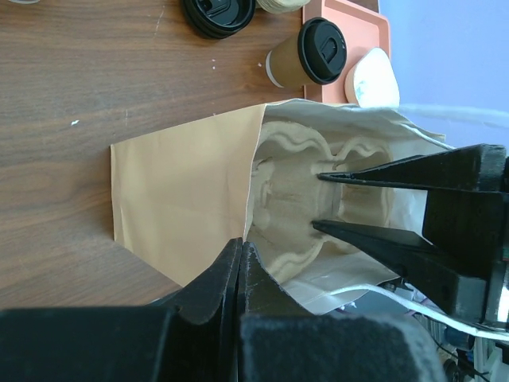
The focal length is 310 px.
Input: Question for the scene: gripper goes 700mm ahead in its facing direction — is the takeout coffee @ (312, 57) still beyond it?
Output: No.
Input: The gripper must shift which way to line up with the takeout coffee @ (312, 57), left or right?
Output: Right.
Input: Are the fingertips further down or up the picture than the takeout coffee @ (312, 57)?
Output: Down.
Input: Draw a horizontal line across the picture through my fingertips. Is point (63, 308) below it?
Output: Yes.
